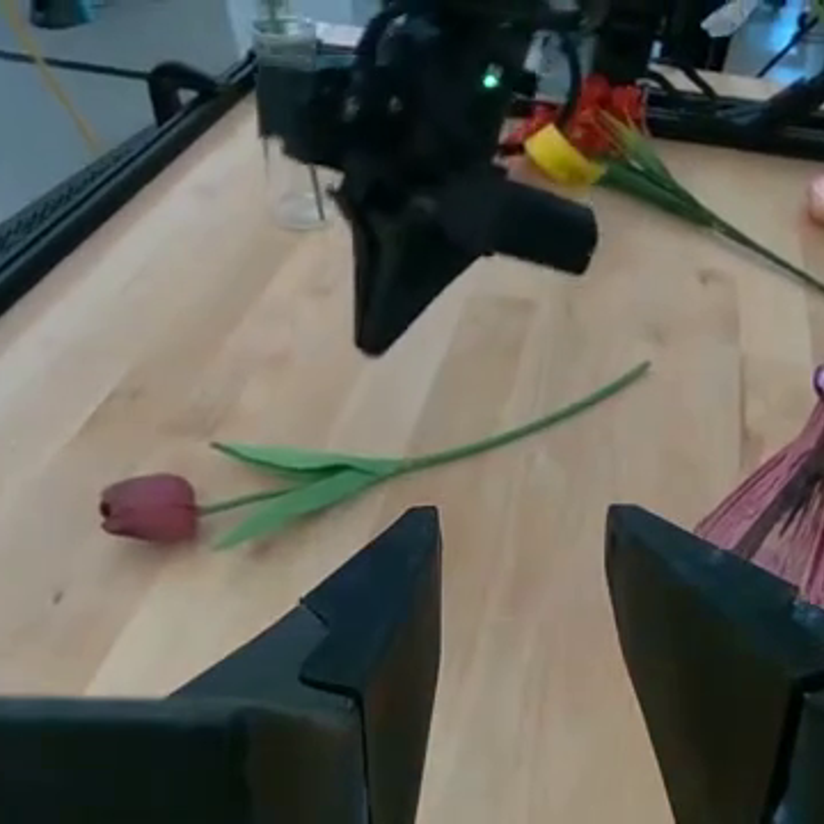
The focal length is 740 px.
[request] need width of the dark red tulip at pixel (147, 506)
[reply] 33 mm
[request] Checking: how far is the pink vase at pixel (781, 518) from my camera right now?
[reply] 314 mm
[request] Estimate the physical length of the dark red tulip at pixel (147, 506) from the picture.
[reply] 47 mm
